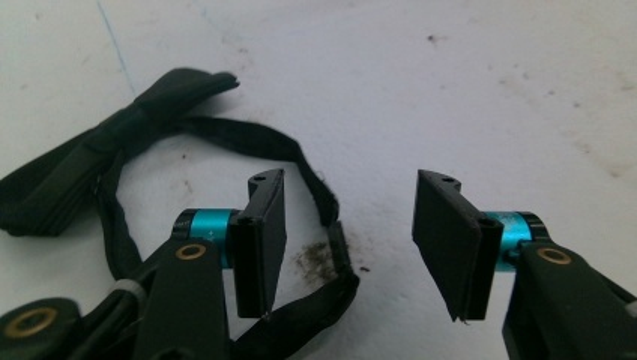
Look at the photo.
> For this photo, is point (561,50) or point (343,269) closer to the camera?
Point (343,269)
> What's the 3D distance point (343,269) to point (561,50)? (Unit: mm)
Approx. 203 mm
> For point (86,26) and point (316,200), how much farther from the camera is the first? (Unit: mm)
Approx. 50 mm
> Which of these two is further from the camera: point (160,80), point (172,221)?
Point (160,80)
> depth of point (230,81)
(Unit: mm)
Approx. 143 mm
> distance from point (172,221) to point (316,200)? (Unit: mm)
Approx. 57 mm
